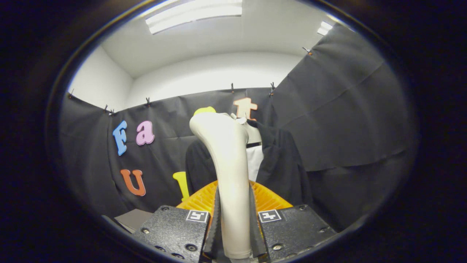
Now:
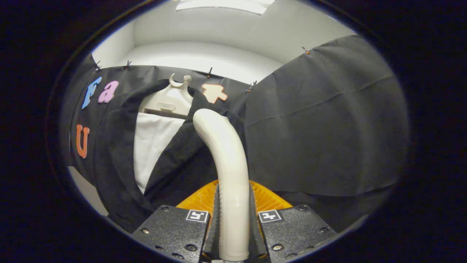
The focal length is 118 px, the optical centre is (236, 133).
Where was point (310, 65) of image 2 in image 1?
[316, 65]
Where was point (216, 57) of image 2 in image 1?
[226, 70]
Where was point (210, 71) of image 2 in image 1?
[232, 87]
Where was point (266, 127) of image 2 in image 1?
[301, 123]
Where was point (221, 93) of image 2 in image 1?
[251, 104]
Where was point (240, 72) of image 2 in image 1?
[255, 78]
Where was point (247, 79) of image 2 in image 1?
[264, 83]
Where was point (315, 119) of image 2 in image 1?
[334, 112]
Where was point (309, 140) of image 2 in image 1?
[334, 128]
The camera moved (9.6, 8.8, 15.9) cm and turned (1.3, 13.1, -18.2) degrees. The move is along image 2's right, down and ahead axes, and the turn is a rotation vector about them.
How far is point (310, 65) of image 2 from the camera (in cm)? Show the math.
Same point in image 1: (316, 65)
Lens distortion: too large to triangulate
Depth by eye ≈ 36.1 cm
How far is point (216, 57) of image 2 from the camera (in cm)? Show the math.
Same point in image 1: (226, 70)
Lens distortion: too large to triangulate
Depth by eye ≈ 94.5 cm
